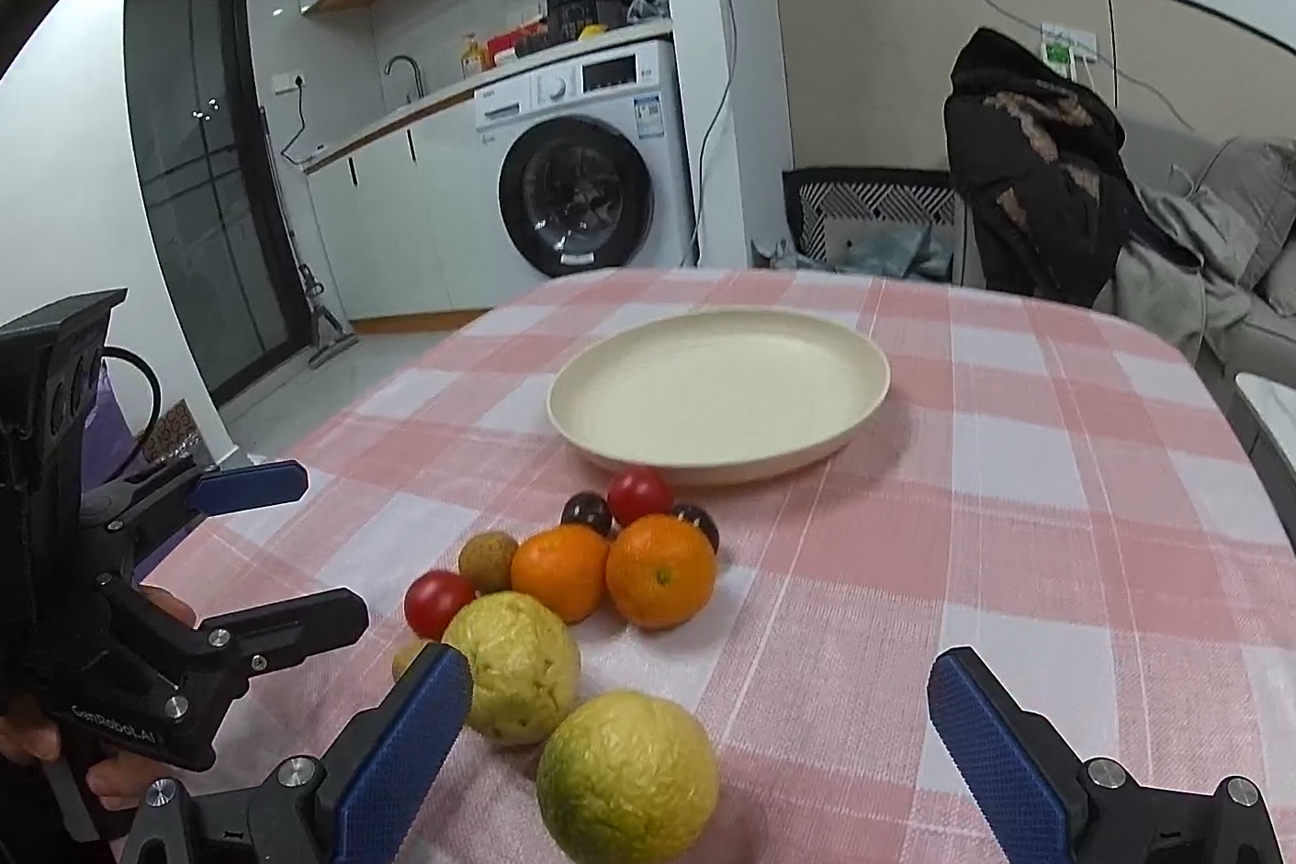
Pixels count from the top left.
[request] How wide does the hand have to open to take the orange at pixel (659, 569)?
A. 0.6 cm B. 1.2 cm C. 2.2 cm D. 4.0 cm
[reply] D
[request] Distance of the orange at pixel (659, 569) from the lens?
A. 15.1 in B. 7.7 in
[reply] B
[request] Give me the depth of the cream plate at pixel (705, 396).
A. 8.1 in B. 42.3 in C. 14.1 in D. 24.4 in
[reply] C
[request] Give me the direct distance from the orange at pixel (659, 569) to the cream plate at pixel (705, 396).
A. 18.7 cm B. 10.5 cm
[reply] A
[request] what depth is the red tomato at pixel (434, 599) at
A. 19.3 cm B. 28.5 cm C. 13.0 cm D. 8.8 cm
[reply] A
